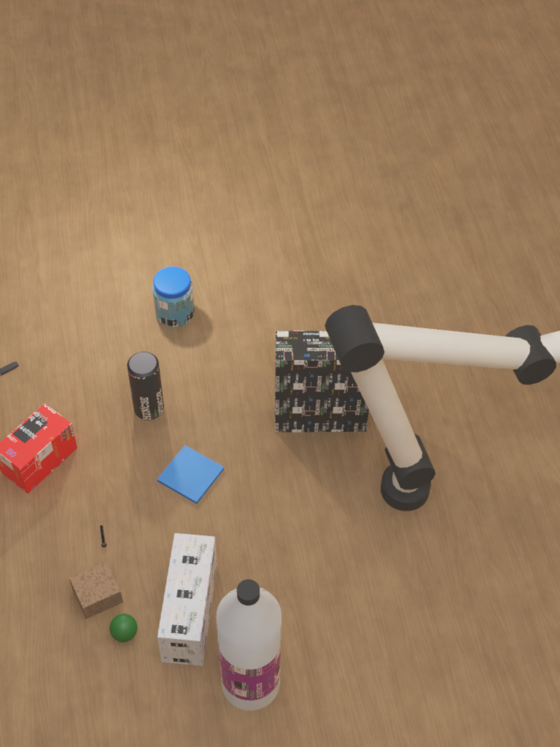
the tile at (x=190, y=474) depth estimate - 2.00 m.
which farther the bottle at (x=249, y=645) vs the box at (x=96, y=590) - The box.
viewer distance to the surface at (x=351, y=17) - 2.73 m.
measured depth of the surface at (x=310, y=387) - 1.95 m.
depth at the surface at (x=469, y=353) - 1.70 m.
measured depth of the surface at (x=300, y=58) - 2.65 m.
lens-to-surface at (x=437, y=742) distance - 1.74 m.
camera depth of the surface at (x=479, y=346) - 1.71 m.
